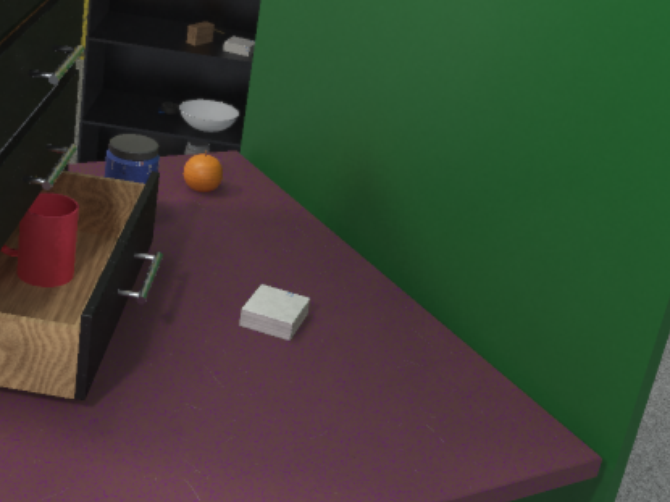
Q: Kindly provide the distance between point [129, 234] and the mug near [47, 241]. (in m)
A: 0.12
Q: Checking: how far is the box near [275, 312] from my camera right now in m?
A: 1.51
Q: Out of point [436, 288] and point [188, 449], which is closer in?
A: point [188, 449]
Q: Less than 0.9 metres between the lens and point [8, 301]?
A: no
